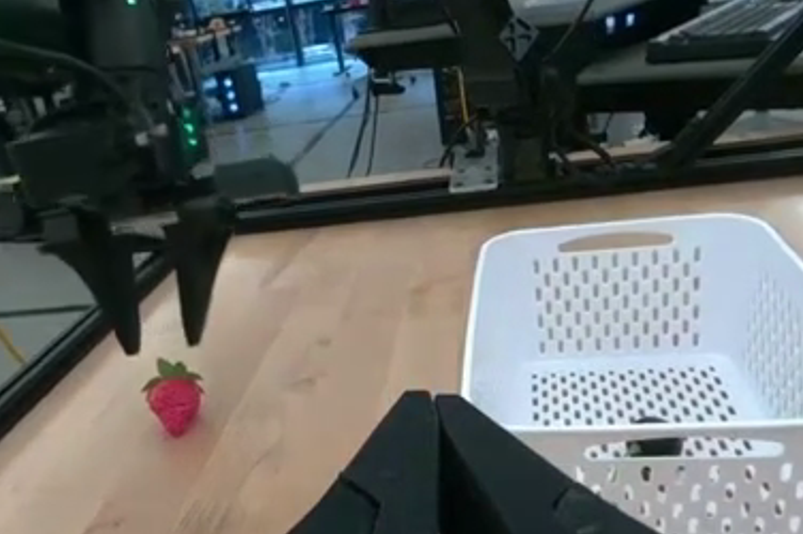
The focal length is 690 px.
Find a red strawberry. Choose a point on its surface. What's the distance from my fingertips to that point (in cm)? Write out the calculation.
Where the fingertips would meet: pixel (441, 430), depth ≈ 11.0 cm
Red strawberry: pixel (174, 387), depth ≈ 41.5 cm
Ahead = object depth − fingertip depth = 41.5 − 11.0 = 30.5 cm
Right of the fingertips ≈ -13.2 cm
Down from the fingertips ≈ 2.8 cm
Total distance = √(ahead² + right² + down²) = √(30.5² + (-13.2)² + 2.8²) = 33.4 cm
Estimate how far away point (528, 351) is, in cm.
41.6
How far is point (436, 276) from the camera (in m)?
0.564
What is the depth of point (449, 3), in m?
0.608
